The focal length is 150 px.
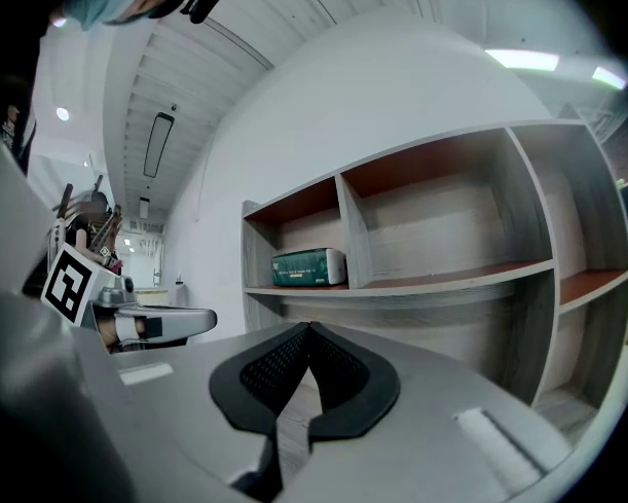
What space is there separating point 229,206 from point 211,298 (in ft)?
1.864

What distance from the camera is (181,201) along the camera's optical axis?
1.741 metres

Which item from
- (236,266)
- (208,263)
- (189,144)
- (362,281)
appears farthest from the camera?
(189,144)

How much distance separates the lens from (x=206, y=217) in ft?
3.190

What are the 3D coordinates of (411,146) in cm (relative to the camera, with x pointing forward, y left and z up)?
(18.9, -15.1, 16.1)

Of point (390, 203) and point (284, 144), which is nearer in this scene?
point (390, 203)

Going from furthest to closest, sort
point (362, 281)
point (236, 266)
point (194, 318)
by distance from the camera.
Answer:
point (236, 266) > point (362, 281) > point (194, 318)

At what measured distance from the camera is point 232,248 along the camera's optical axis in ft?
2.296

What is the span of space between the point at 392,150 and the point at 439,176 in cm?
15.6

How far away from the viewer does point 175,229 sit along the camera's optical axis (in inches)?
69.41

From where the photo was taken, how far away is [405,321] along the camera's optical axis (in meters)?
0.285

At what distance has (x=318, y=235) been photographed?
17.20 inches

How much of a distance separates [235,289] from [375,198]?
0.670 m

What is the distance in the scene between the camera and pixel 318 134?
463mm

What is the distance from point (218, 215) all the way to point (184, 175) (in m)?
2.204

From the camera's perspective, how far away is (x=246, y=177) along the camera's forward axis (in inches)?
27.26

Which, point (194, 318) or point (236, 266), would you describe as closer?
point (194, 318)

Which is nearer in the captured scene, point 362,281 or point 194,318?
point 194,318

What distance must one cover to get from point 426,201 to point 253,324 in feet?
1.731

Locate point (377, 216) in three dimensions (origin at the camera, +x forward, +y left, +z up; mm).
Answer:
(344, -149, 82)

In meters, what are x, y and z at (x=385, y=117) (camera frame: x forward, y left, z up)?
(0.336, -0.206, 0.379)

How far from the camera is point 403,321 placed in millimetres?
288

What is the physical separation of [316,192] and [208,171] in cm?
135.6
